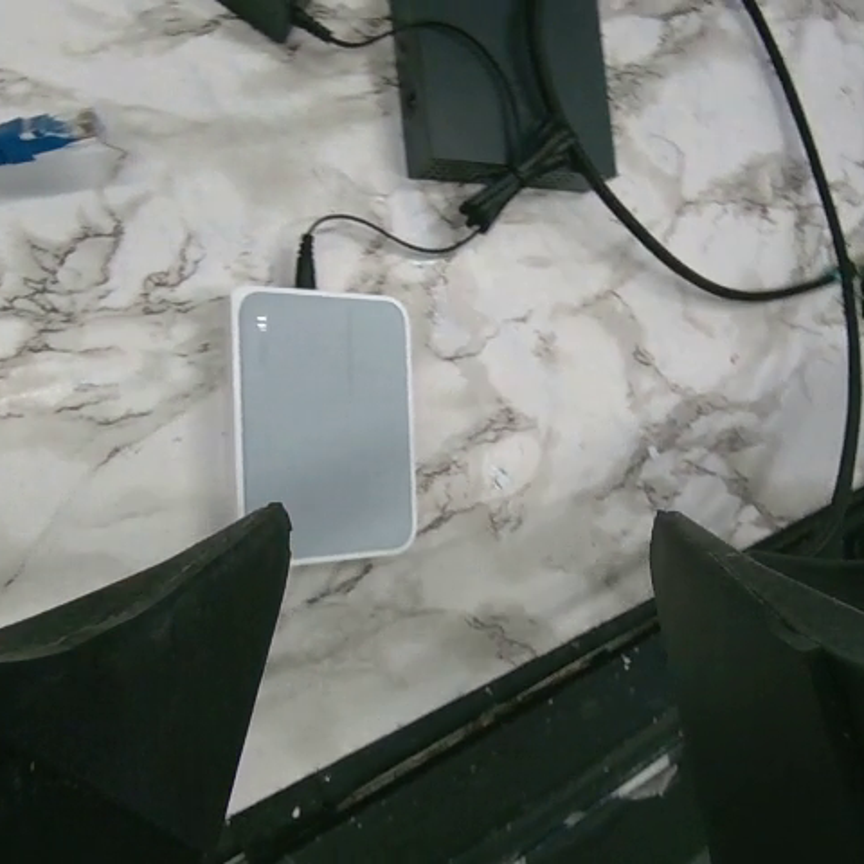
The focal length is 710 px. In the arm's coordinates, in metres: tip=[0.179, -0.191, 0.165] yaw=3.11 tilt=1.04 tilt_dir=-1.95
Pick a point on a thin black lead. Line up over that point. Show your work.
Thin black lead: at (387, 234)
Spot straight below the gripper: (306, 514)
Error right in the image ≈ 0.037 m
Error up in the image ≈ 0.119 m
Image right, in the arm's axes = (cos(yaw), sin(yaw)) = (cos(3.11), sin(3.11)) = (-1.000, 0.032)
Image up, in the arm's axes = (-sin(yaw), cos(yaw)) = (-0.032, -1.000)
Move = error right × image right + error up × image up = 0.037 × (-1.000, 0.032) + 0.119 × (-0.032, -1.000) = (-0.041, -0.118) m
Goal = tip + move = (0.179, -0.191) + (-0.041, -0.118) = (0.138, -0.309) m
Length of the move = √((-0.041)² + (-0.118)²) = 0.125 m
Lined up before moving (within 0.02 m)? 0.125 ≥ 0.02, so no
